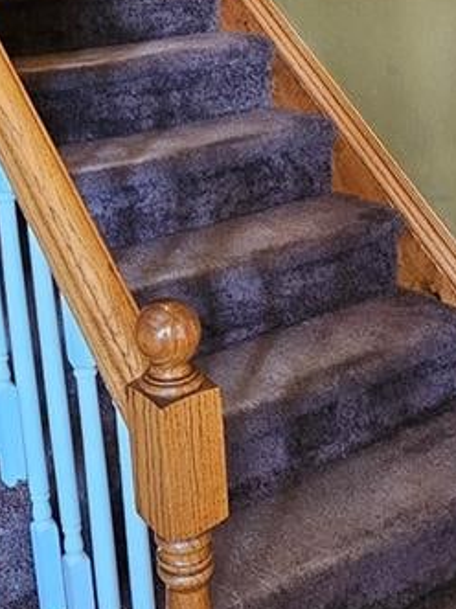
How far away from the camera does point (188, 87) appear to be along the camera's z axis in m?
2.33

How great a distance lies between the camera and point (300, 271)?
6.78 feet

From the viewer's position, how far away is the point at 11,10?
228 centimetres

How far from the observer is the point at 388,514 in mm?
1755

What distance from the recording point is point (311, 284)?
6.89 feet

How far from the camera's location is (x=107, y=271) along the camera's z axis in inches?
43.9

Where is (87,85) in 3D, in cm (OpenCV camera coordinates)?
(-32, -49, 218)

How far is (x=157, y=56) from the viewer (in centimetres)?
228

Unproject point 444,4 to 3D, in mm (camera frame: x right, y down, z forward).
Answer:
(445, -617, 1982)

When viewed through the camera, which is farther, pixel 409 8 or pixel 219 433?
pixel 409 8

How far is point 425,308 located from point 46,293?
1.11m

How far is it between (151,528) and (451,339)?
1.10 m

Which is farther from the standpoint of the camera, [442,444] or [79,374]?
[442,444]

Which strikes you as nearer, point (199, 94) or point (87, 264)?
point (87, 264)

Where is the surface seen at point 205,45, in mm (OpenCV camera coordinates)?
(-57, -639, 2376)

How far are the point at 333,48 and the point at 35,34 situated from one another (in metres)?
0.72

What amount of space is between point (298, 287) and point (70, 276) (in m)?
1.00

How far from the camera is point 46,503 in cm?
147

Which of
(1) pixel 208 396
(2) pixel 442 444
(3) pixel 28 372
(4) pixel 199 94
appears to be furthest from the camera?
(4) pixel 199 94

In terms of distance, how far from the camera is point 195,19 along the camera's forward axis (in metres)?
2.52

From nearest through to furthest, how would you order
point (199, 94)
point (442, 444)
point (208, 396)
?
point (208, 396)
point (442, 444)
point (199, 94)

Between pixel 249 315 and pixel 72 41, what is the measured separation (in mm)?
875

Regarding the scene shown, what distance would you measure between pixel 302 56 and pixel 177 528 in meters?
1.53
